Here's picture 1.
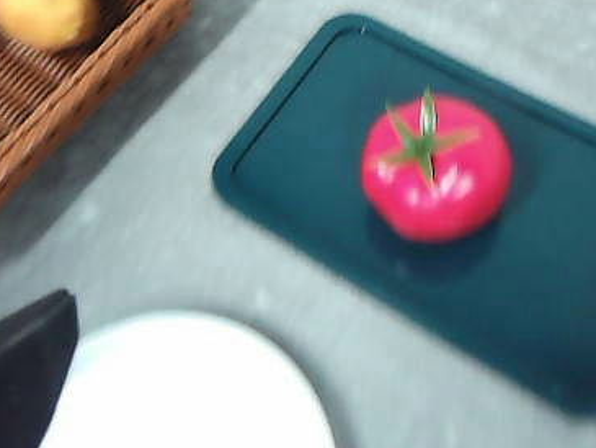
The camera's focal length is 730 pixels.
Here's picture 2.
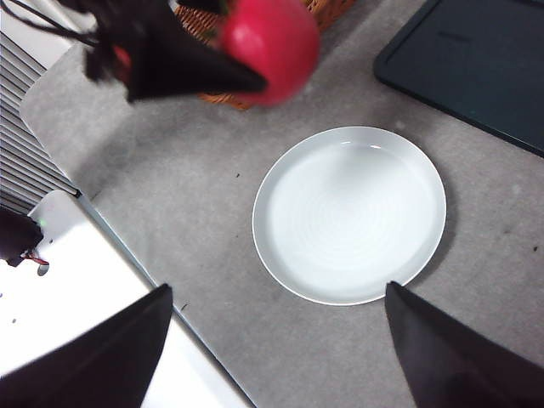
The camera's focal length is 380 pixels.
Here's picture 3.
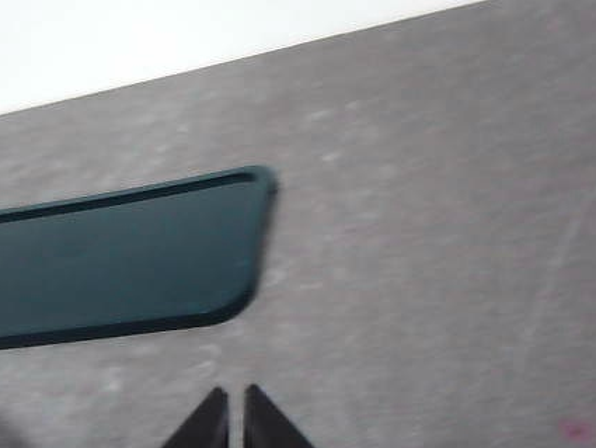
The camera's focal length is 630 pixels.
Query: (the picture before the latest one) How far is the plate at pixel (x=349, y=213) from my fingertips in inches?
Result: 10
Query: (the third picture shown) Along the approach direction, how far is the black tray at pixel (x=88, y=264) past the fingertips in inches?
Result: 11
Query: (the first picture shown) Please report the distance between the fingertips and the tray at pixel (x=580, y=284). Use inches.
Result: 13
